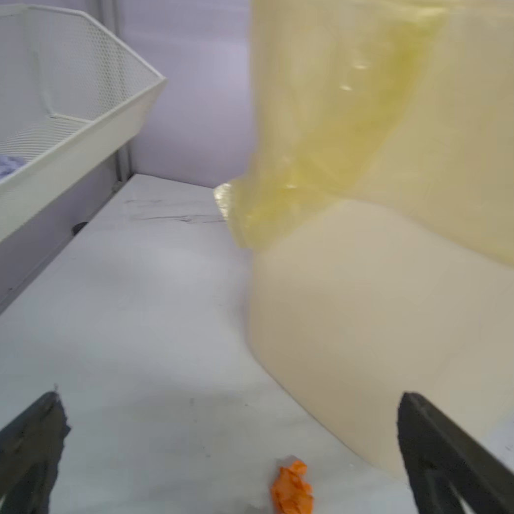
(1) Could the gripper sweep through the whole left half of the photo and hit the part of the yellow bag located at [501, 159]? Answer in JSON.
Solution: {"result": "no"}
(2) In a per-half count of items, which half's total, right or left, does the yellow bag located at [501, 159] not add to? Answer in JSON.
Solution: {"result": "left"}
